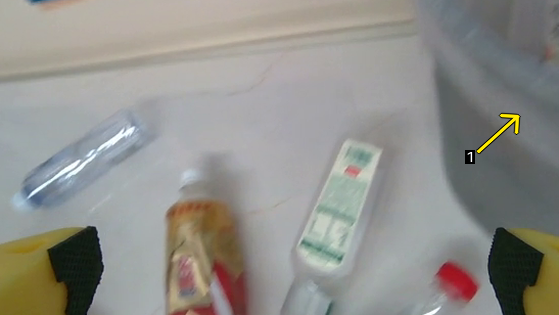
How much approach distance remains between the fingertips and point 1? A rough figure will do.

Roughly 88 mm ahead of the tips.

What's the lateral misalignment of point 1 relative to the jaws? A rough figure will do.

Best guess: 98 mm right.

